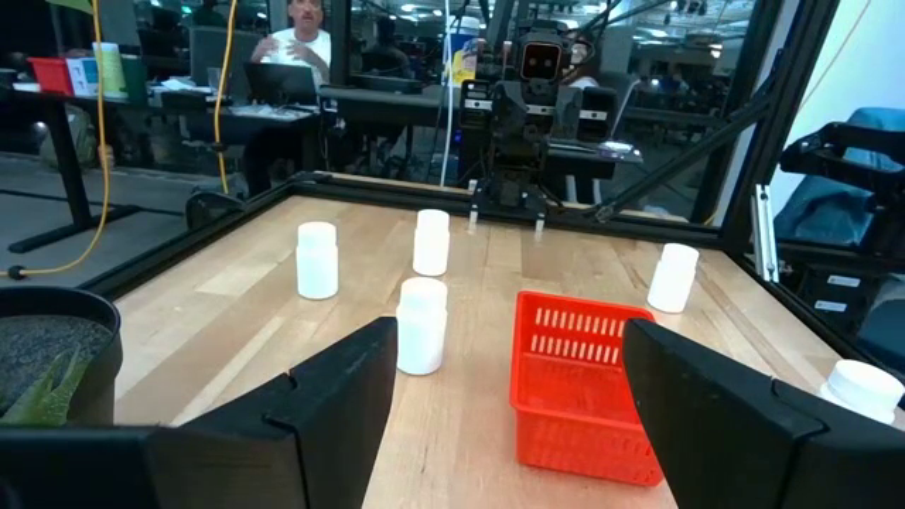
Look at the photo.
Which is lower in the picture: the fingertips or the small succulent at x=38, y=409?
the small succulent at x=38, y=409
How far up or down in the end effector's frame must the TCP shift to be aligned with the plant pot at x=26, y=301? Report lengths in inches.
2.0 down
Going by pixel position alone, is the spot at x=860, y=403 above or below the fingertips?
below
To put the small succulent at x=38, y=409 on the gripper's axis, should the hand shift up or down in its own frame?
down
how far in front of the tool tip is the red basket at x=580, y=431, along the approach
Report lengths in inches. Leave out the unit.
5.1
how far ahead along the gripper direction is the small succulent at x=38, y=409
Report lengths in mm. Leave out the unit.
27
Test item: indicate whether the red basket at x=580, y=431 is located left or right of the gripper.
right
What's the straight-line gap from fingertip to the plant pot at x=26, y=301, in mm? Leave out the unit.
280
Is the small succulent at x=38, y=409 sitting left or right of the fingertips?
left
